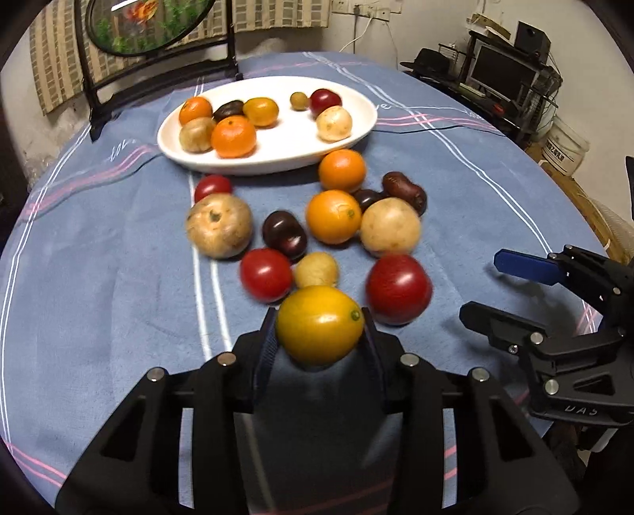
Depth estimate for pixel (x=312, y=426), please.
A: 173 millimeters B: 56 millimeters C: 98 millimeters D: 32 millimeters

C

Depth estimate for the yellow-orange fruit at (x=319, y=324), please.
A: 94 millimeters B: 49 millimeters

A

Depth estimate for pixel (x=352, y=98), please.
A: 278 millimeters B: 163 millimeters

A

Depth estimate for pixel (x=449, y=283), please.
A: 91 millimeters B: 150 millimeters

B

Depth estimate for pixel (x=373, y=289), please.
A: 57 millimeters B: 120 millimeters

B

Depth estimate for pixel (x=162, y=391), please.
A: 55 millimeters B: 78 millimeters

A

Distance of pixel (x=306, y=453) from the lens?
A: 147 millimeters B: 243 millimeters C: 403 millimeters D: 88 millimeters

D

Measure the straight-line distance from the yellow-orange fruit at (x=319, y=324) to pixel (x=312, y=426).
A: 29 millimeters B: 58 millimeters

B

